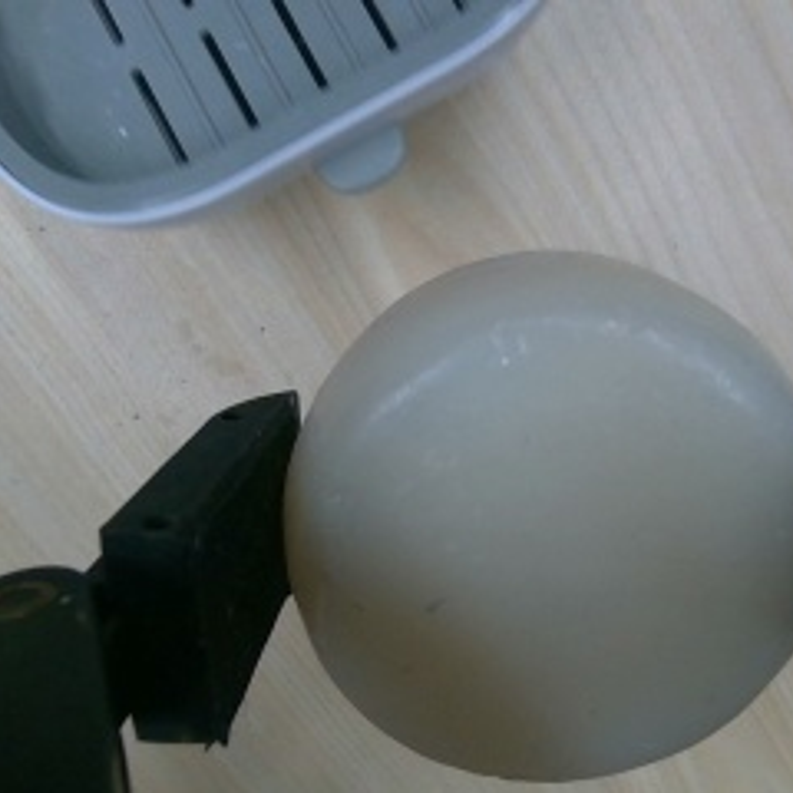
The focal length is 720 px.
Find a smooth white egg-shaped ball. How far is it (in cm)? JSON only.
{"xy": [560, 507], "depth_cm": 7.6}
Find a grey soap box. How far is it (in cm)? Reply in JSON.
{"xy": [153, 71], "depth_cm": 15.0}
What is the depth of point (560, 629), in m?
0.081
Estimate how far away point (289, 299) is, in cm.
19.8
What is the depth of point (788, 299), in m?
0.216
